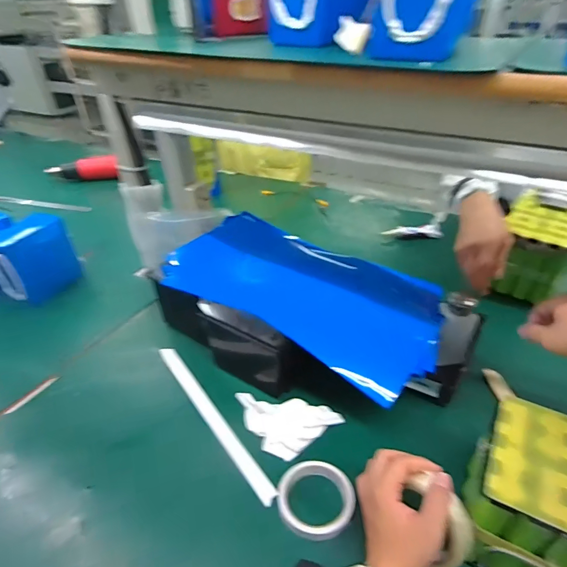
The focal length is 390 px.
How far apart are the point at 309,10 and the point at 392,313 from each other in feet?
1.358

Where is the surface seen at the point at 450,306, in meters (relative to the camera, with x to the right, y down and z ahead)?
(0.265, 0.039, 0.608)

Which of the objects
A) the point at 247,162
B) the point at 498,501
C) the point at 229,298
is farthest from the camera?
the point at 247,162

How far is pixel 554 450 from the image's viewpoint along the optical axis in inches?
14.54

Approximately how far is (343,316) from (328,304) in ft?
0.107

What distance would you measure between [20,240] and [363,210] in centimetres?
82.2

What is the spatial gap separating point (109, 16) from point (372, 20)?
1.572ft

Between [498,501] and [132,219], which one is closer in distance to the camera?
[498,501]

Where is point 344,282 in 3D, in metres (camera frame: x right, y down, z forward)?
(0.103, 0.002, 0.654)

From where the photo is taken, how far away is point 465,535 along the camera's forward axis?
1.190 feet

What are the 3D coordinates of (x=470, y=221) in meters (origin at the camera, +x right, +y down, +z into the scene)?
(0.310, -0.099, 0.652)

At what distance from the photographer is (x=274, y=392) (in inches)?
24.67

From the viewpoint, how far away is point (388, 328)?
24.41 inches

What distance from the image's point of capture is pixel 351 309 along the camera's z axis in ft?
2.064

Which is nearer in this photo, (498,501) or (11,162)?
(498,501)

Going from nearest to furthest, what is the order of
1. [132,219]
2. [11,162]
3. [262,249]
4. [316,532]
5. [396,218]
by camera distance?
[316,532], [262,249], [132,219], [396,218], [11,162]

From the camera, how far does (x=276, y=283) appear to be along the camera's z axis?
66.1cm

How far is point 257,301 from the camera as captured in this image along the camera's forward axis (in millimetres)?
635

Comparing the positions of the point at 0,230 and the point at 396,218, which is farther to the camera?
the point at 396,218

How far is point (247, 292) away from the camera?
0.642m

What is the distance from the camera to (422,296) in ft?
2.033

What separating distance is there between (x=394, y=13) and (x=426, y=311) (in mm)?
397

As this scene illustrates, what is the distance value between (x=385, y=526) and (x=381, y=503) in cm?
2.2
